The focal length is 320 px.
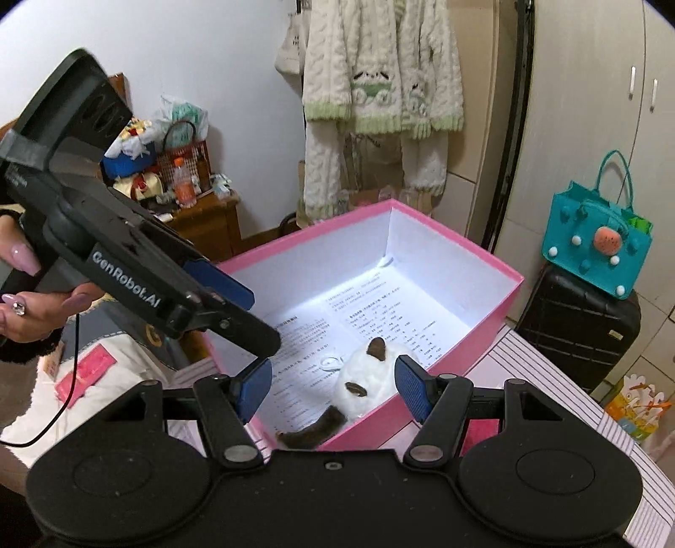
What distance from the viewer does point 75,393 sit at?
497 millimetres

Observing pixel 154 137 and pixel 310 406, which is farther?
pixel 154 137

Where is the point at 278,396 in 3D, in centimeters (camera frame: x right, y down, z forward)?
(-5.4, 10.5, 30.1)

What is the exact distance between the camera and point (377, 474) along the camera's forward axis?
0.180 feet

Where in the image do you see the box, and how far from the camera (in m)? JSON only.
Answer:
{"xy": [502, 304], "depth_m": 0.259}

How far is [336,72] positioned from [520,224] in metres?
0.716

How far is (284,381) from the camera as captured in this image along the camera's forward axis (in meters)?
0.314

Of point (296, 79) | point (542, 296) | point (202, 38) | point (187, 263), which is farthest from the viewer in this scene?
point (296, 79)

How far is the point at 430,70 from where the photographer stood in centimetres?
77.6

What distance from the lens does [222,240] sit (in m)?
1.055

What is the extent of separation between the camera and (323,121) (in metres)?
0.786

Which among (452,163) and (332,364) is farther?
(452,163)

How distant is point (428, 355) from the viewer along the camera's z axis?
0.338 meters

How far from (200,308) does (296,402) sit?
203mm

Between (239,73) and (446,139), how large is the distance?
0.877m

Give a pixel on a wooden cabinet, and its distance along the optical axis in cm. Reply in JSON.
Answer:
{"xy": [203, 219], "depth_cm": 96.3}

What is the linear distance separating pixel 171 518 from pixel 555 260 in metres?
0.895

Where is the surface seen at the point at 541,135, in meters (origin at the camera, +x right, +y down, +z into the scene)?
(0.603, -0.451, 0.677)

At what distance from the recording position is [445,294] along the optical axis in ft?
1.237
